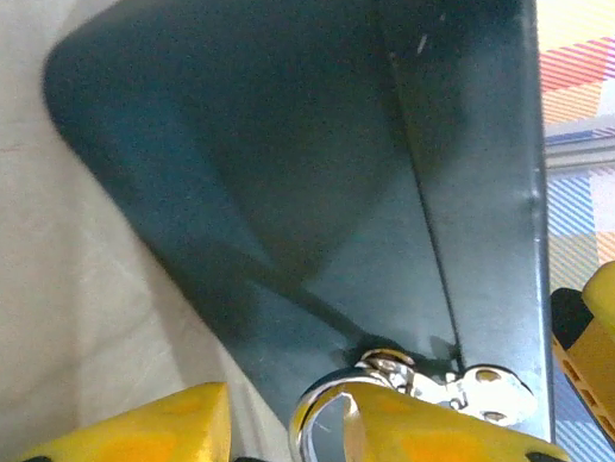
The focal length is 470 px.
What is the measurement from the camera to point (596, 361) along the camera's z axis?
0.19m

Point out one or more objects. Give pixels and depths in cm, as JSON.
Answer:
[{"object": "padlock", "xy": [303, 432], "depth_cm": 10.7}, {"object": "hasp", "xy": [449, 379], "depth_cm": 10.8}]

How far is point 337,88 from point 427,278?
1.63 inches

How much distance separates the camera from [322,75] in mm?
62

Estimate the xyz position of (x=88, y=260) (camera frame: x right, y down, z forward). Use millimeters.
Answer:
(-40, 5, 84)

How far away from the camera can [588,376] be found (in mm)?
190

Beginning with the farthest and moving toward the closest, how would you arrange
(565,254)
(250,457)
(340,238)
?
(565,254) > (250,457) > (340,238)

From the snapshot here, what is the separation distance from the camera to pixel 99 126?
7.7 cm

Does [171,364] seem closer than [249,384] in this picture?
Yes

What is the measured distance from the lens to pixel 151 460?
0.229ft

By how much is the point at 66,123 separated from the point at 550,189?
791 mm

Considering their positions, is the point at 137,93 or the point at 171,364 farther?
the point at 171,364

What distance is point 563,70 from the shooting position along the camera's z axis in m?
0.56

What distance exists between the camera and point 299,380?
0.13 m

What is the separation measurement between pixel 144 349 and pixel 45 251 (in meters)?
0.03

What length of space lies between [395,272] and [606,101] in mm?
672

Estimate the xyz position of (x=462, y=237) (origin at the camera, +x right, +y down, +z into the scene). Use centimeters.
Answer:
(2.5, 0.1, 7.8)

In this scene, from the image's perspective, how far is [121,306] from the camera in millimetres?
90
